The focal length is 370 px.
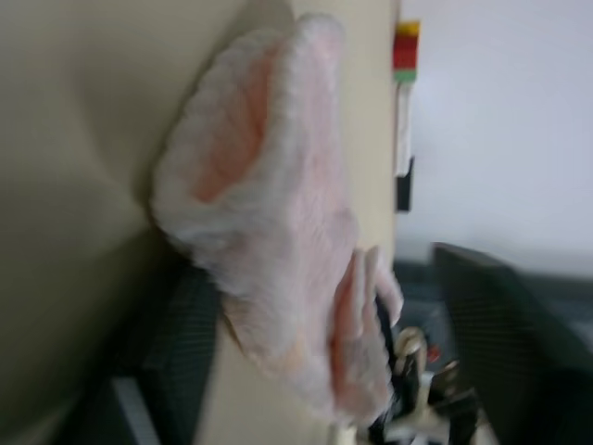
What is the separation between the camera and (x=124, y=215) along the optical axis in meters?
0.069

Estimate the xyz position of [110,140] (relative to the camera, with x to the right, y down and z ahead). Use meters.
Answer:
(-0.034, -0.015, 0.066)

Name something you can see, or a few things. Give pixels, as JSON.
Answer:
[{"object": "coloured blocks", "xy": [405, 53]}]

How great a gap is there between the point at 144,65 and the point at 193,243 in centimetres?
3.6

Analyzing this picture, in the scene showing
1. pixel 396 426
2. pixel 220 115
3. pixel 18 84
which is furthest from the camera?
pixel 396 426

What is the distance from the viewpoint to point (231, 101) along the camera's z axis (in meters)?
0.082

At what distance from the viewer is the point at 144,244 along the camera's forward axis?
69 millimetres

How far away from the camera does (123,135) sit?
0.068 metres

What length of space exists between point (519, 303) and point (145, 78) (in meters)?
0.083

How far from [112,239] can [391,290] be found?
280 mm

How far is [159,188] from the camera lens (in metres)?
0.072

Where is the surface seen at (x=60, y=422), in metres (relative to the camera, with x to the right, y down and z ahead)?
(-0.040, 0.034, 0.061)

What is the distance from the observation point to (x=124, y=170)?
69 millimetres

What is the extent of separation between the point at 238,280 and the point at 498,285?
0.052 m

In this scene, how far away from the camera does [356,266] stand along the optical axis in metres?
0.196

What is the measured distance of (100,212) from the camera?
0.066 m

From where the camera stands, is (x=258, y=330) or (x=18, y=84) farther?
(x=258, y=330)

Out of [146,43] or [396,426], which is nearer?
[146,43]
